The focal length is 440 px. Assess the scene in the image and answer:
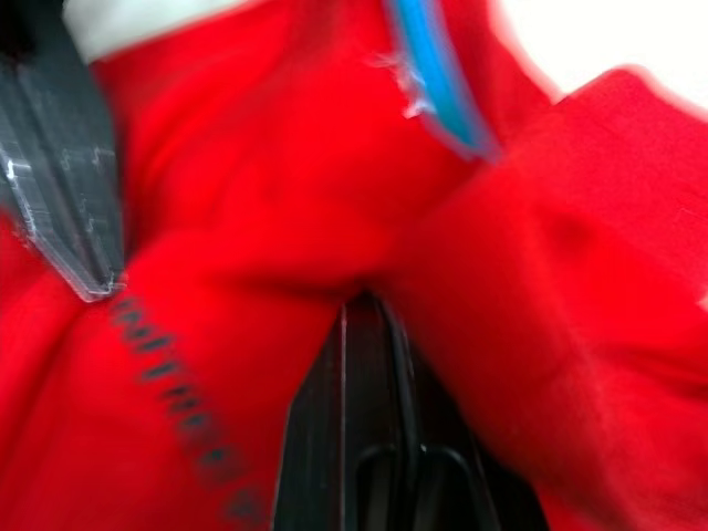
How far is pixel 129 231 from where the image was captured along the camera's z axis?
0.320 ft

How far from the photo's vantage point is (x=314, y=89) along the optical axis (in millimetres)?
109

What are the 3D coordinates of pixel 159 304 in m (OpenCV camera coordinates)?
(-0.040, 0.009, 0.089)

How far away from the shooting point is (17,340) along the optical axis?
0.087 meters

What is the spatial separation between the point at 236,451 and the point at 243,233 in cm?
4.3

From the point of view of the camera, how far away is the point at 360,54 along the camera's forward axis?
11.0 cm

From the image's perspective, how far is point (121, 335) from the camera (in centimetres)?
8.7

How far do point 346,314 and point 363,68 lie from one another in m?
0.066

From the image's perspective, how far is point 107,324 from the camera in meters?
0.088

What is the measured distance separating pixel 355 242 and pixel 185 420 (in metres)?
0.047

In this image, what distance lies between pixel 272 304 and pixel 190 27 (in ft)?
0.324

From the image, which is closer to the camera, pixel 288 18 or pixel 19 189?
pixel 19 189

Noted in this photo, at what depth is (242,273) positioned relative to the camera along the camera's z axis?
9.0cm

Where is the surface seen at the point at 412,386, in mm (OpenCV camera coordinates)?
(9, 18, 64)

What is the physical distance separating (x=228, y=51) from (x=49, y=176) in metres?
0.064

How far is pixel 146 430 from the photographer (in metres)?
0.081

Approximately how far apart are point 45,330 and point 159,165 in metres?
0.044

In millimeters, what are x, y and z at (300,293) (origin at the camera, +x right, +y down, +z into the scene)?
(-11, 6, 88)

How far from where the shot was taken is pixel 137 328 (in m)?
0.088

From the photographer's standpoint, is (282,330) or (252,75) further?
(252,75)
